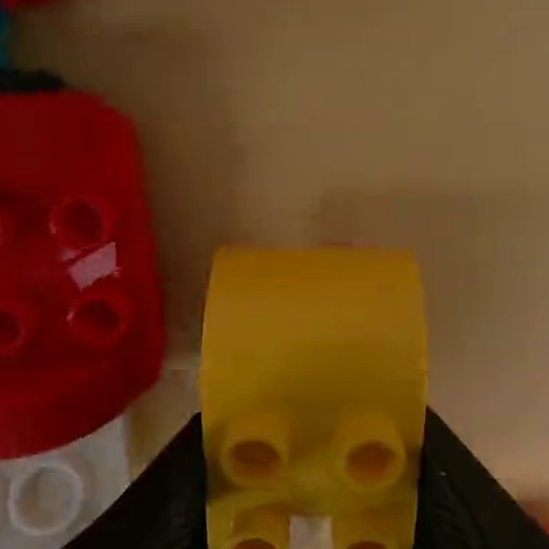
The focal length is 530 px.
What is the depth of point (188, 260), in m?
0.106
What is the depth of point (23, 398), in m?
0.081
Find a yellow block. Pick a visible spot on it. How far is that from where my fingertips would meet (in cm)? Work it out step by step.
Where the fingertips would meet: pixel (313, 436), depth ≈ 9.5 cm
Yellow block: pixel (313, 378), depth ≈ 7.4 cm
Ahead = object depth - fingertip depth = 7.4 - 9.5 = -2.1 cm
Right of the fingertips ≈ 0.0 cm
Down from the fingertips ≈ -1.6 cm
Distance = √(ahead² + right² + down²) = √((-2.1)² + 0.0² + (-1.6)²) = 2.6 cm
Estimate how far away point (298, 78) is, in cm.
9.6
